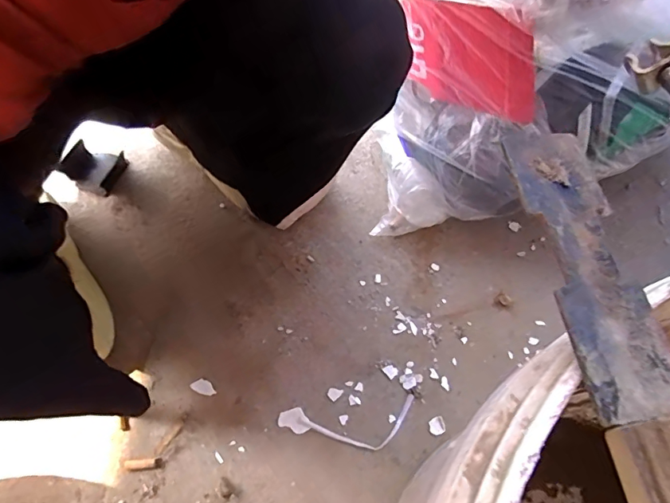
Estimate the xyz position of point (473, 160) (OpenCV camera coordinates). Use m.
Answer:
(0.152, -0.099, 0.510)

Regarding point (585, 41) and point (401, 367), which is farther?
point (401, 367)

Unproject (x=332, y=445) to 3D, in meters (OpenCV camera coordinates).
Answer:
(-0.002, 0.197, 0.475)

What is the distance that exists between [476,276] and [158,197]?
409mm

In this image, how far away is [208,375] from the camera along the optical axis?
510mm

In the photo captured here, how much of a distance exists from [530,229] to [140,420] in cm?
49.0

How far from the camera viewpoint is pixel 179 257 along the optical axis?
1.891 ft

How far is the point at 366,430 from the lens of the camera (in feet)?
1.572

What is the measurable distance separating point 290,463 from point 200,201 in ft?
1.093

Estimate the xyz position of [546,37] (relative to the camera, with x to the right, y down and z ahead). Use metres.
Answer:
(0.190, -0.192, 0.416)

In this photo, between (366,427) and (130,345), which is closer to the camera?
(366,427)

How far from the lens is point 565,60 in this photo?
1.404 ft

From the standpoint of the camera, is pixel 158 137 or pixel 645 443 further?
pixel 158 137

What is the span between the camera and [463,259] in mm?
560

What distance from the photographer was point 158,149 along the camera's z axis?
2.110ft

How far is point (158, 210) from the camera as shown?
60.6cm

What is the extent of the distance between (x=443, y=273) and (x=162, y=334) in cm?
32.8

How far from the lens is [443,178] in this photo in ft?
1.776

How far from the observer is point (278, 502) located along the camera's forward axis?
45.2cm

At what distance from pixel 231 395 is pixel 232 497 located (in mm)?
96

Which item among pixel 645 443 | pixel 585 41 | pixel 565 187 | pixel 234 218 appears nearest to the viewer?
pixel 645 443

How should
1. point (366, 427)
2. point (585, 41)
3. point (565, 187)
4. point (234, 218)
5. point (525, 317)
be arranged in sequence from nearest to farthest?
1. point (565, 187)
2. point (585, 41)
3. point (366, 427)
4. point (525, 317)
5. point (234, 218)

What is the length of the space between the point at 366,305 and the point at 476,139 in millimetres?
221
